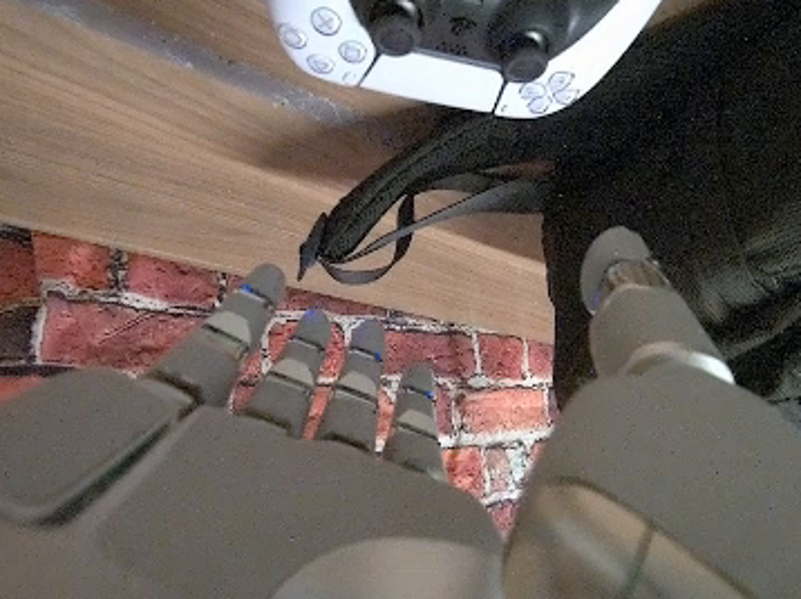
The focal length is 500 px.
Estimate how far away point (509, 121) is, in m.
0.277
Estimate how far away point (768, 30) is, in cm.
22.1
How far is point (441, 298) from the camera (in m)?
0.571
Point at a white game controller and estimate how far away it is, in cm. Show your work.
Pixel: (430, 14)
Endpoints: (271, 11), (652, 11)
Span in the image = 652 - 271 = 381 px
Real span: about 14.1 cm
Depth = focal length * real span / span in the image = 500 * 14.1 / 381 = 18.5 cm
